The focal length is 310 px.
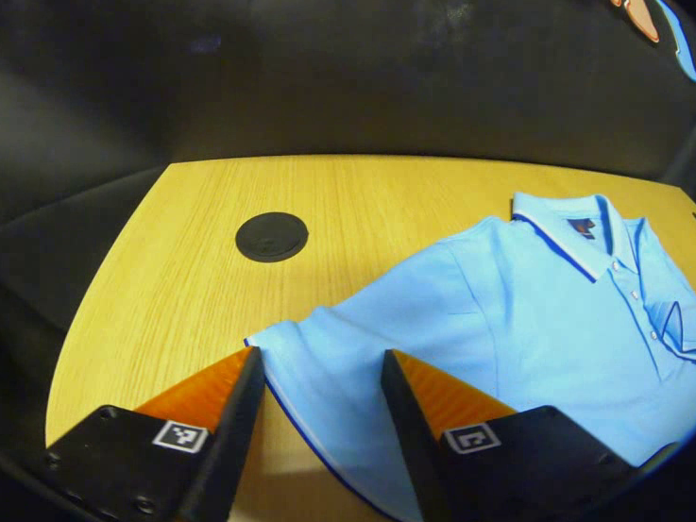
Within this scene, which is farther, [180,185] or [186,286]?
[180,185]

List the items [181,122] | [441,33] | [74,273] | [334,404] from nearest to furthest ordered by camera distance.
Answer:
[334,404]
[441,33]
[181,122]
[74,273]

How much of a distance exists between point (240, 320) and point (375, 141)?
0.222 m

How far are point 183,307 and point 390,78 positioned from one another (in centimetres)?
26.6

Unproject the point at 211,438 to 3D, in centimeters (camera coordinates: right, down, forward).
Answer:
(-3.8, 6.0, 6.7)

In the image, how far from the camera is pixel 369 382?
140 millimetres

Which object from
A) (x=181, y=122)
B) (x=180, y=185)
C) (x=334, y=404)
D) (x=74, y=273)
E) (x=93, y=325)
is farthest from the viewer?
(x=74, y=273)

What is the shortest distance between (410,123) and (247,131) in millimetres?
156

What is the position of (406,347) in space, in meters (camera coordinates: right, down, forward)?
(0.032, 0.053, 0.154)

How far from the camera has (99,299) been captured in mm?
169

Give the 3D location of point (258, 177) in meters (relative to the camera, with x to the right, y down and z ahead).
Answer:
(-0.085, -0.089, 0.268)

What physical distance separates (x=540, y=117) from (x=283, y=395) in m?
0.378

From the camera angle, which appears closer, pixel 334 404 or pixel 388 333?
pixel 334 404

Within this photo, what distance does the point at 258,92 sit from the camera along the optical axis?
0.706 feet

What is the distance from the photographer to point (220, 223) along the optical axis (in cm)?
22.8

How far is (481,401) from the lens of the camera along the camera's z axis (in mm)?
95

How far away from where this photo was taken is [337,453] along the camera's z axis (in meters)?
0.113

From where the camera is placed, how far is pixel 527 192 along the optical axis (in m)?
0.274

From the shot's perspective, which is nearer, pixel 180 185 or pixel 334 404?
pixel 334 404

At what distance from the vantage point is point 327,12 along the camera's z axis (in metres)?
0.163

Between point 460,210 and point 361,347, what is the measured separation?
6.59 inches

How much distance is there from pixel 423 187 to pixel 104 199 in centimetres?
34.3

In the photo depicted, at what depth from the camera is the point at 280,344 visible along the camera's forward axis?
149mm
